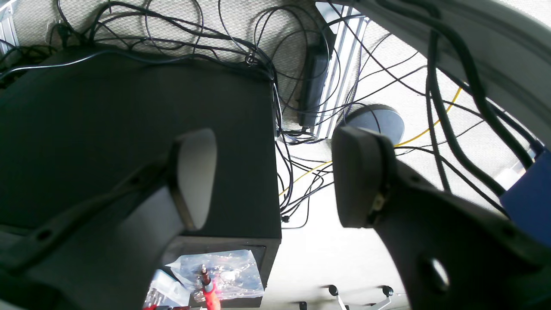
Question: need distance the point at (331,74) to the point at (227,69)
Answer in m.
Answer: I'd say 0.188 m.

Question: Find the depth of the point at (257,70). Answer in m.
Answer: The depth is 0.429 m.

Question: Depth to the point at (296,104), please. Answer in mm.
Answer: That's 467 mm.

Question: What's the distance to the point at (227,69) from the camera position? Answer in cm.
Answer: Estimated at 41.5 cm.

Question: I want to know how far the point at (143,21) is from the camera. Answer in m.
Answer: I'd say 0.378 m.

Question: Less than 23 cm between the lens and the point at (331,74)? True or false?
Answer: False

